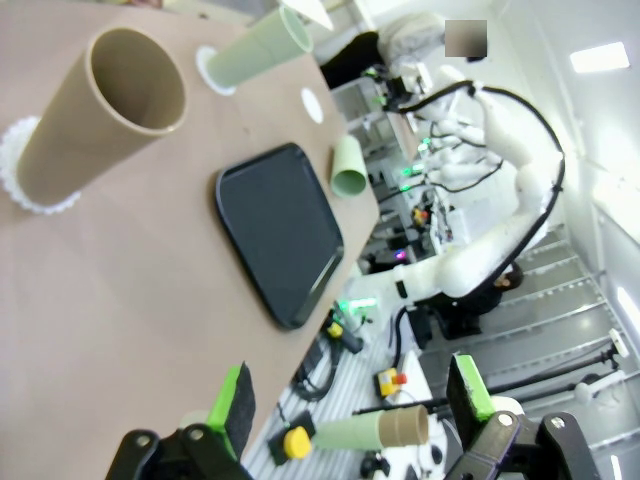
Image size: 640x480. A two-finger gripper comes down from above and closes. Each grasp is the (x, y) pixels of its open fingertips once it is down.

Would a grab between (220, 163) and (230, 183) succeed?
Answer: Yes

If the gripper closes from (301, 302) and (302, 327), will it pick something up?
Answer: No

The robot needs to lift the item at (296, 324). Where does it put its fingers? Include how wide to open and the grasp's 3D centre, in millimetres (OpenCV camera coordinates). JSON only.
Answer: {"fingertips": [[238, 282], [249, 249]], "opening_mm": 58, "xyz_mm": [-101, 26, 491]}

